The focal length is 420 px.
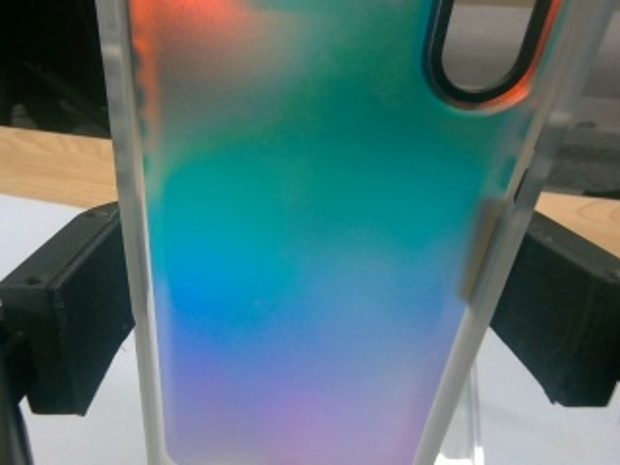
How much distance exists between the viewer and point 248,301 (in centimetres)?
8.2

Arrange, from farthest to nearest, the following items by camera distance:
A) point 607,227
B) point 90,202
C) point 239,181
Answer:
1. point 90,202
2. point 607,227
3. point 239,181

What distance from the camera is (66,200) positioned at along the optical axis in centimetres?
36.3

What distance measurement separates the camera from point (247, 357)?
88 millimetres

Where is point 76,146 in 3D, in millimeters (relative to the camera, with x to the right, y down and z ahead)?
(-240, -89, 412)

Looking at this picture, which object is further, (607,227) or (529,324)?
(607,227)

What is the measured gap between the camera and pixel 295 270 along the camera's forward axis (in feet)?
0.261

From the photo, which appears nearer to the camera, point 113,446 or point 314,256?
point 314,256

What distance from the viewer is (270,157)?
70 millimetres

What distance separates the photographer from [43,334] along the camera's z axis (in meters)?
0.066

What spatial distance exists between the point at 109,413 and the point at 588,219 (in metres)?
0.347

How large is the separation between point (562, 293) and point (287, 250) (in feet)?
0.168

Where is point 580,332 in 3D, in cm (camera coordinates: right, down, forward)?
(4.7, 1.8, 7.8)

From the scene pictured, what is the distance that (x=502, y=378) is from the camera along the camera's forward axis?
0.762ft

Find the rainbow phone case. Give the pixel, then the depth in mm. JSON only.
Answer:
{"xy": [318, 241], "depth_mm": 77}

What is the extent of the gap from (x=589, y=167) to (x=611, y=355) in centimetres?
147.1

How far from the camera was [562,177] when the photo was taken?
129.8 cm

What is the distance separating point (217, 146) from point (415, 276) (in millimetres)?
43
